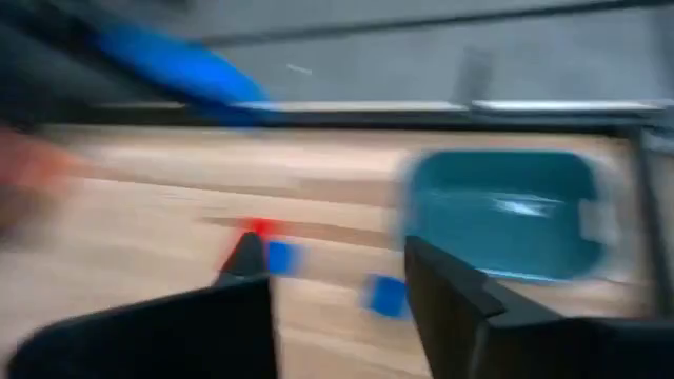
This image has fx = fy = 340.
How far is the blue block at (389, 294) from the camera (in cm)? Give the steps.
True size ≈ 3.4 cm
Edges: (386, 315), (392, 277)
Size in pixels = sqrt((392 - 386)^2 + (315 - 277)^2) = 38 px
Depth = focal length * true size / size in pixels = 340 * 3.4 / 38 = 30.4 cm
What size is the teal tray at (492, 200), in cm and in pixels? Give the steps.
True size ≈ 15.0 cm
Edges: (402, 213), (580, 216)
Size in pixels = sqrt((580 - 402)^2 + (216 - 213)^2) = 178 px
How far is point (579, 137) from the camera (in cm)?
33.4
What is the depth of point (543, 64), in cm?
140.5
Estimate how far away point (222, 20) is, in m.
2.36
